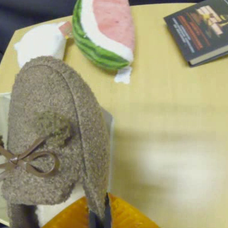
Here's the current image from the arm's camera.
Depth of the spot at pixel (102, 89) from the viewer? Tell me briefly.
Its depth is about 46.7 centimeters.
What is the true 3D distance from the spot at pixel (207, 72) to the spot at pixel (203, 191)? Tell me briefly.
Best guess: 30.3 centimeters.
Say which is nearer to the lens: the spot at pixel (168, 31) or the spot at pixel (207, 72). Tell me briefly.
The spot at pixel (207, 72) is in front.
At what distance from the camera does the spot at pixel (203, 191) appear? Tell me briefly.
It's 32.7 centimeters away.
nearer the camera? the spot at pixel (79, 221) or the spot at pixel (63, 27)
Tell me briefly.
Should be the spot at pixel (79, 221).
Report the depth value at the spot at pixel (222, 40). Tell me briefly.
35.4 centimeters.
